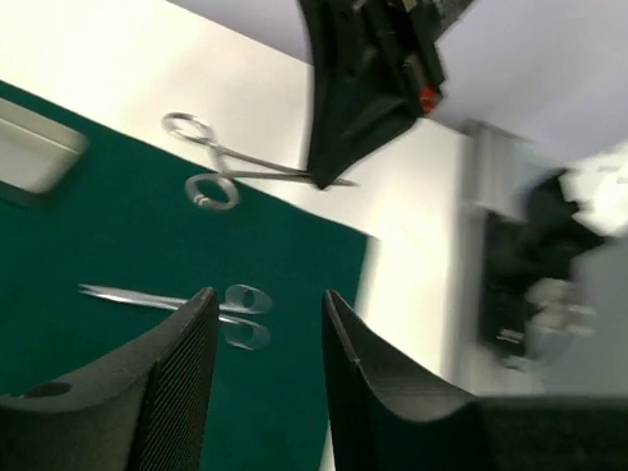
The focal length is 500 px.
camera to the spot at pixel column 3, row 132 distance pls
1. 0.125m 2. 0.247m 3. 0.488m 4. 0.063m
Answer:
3
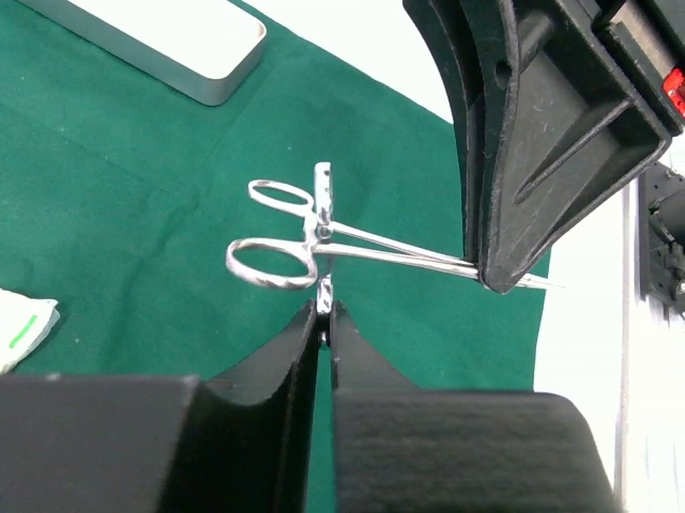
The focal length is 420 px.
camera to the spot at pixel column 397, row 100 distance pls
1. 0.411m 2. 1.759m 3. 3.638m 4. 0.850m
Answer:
1
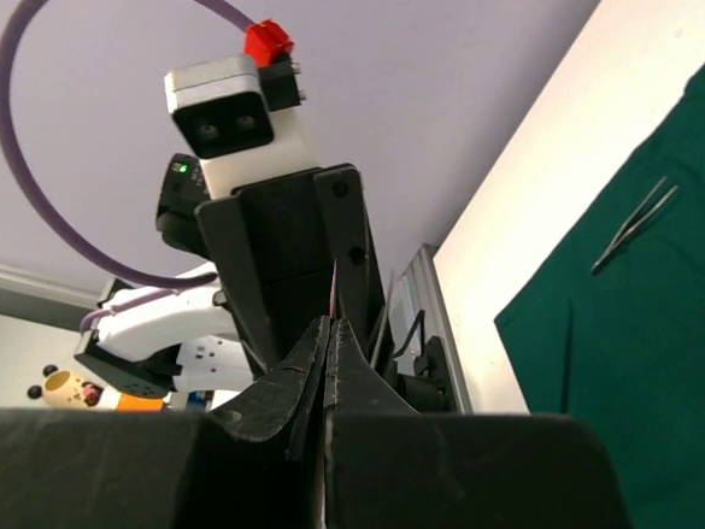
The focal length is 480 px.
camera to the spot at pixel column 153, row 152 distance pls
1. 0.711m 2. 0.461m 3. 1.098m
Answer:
1
